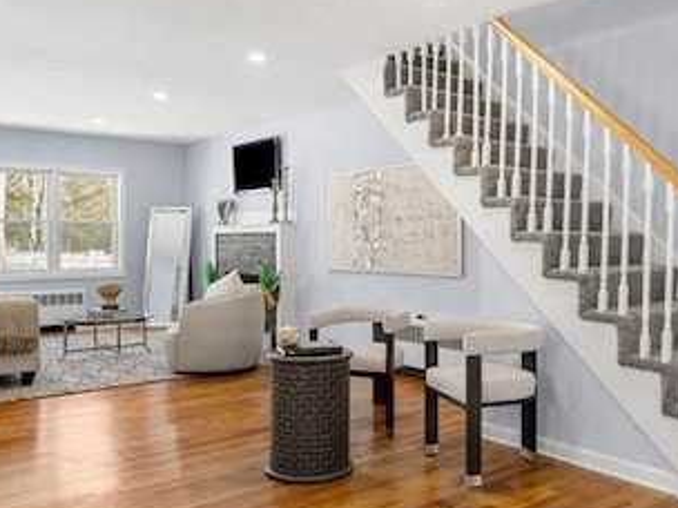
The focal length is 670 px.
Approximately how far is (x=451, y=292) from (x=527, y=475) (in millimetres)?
2463

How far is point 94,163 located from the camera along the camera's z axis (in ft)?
30.2

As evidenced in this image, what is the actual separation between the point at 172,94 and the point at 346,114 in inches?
66.2

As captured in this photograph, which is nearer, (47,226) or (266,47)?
(266,47)

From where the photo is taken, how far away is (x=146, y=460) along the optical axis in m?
3.76

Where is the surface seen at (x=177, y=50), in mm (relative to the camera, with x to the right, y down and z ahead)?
(-1144, -1476, 4887)

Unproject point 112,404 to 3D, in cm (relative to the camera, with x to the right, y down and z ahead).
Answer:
(-160, 108, 502)

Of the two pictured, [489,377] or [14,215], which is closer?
[489,377]

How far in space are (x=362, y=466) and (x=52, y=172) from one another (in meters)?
6.95

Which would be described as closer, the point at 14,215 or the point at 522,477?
the point at 522,477

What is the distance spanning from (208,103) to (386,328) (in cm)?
372

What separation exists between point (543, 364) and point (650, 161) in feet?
4.15

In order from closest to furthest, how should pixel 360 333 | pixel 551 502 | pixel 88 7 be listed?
pixel 551 502 < pixel 88 7 < pixel 360 333

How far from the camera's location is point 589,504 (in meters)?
2.92

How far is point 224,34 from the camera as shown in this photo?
443cm

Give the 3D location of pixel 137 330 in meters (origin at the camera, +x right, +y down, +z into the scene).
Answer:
(-2.52, 0.97, 8.79)

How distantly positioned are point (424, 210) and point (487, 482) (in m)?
3.00

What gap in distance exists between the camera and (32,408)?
494 centimetres

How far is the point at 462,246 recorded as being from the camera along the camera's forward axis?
217 inches

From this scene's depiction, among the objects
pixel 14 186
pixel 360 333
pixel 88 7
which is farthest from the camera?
pixel 14 186

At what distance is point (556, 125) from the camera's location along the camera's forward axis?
4465 millimetres

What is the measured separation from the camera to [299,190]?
742 cm

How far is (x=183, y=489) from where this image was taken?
10.8 ft
